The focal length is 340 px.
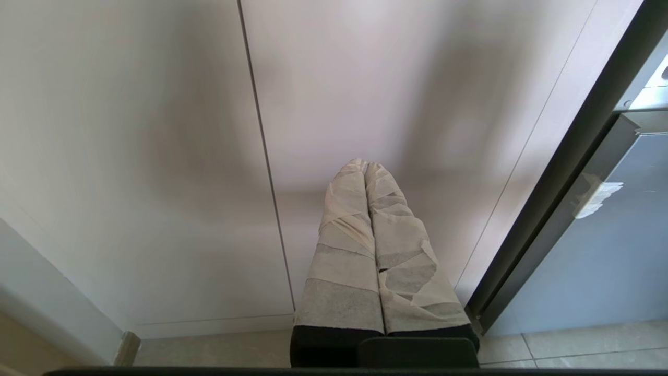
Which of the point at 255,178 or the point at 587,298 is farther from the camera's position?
the point at 587,298

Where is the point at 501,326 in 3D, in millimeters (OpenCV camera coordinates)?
(518, 415, 1038)

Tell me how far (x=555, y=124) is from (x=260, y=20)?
513mm

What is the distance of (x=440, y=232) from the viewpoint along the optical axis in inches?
31.36

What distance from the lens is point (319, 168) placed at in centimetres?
61.8

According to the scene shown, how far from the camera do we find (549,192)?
724mm

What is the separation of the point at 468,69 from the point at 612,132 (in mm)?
280

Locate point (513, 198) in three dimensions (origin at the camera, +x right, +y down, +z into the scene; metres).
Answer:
(0.389, 0.016, 0.730)

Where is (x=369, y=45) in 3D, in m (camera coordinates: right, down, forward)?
(0.050, -0.194, 0.459)

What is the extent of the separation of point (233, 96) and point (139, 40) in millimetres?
130

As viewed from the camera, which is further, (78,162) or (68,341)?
(68,341)

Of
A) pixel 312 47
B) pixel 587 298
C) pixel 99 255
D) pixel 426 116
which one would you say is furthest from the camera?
pixel 587 298

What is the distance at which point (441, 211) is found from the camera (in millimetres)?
736

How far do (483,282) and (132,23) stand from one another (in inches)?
41.17

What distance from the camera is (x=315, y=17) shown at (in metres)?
0.428

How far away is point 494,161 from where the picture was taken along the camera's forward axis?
0.640m

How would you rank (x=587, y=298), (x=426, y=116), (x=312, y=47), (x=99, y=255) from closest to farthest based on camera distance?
(x=312, y=47)
(x=426, y=116)
(x=99, y=255)
(x=587, y=298)

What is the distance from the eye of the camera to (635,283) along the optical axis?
2.923 ft

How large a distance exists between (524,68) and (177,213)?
0.653 metres

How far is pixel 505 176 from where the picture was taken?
2.217 feet

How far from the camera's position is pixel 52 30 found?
418mm

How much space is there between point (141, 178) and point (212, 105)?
21.0 cm

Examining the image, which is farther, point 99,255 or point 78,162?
point 99,255
